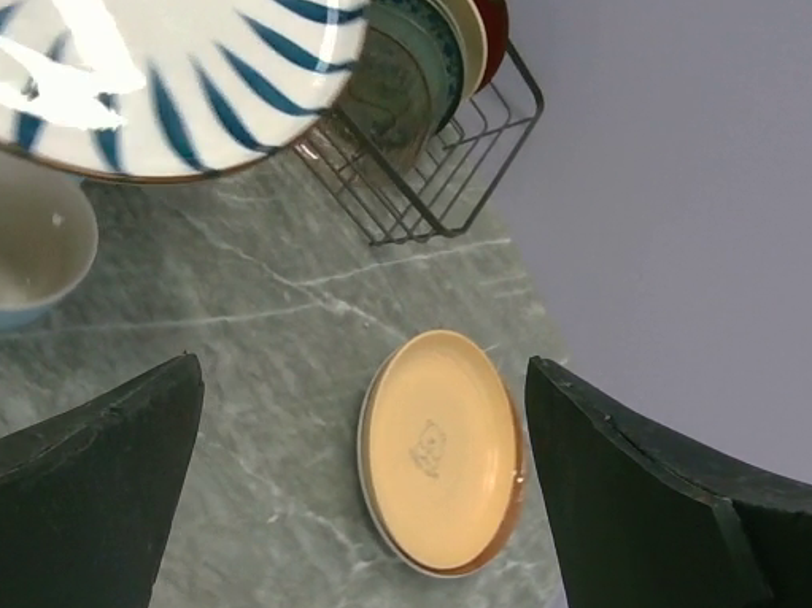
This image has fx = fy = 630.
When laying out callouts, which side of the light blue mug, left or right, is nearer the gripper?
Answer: right
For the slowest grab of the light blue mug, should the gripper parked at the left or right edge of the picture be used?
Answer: right
